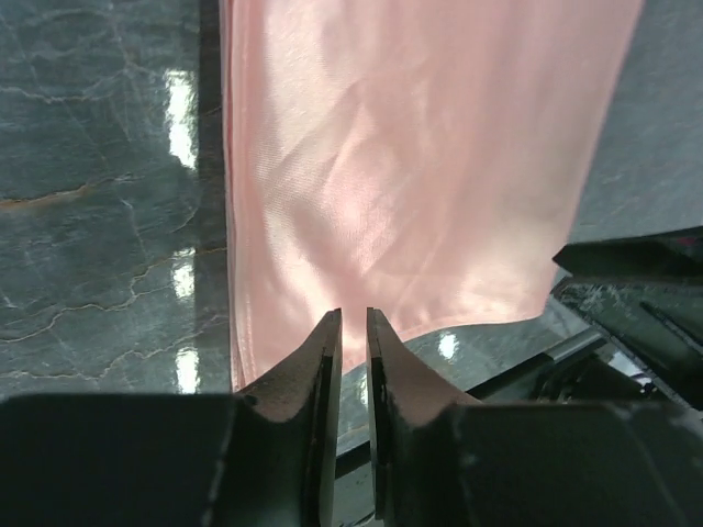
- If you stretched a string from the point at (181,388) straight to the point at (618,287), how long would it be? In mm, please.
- 199 mm
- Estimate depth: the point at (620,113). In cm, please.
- 31.0 cm
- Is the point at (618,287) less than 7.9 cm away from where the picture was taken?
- No
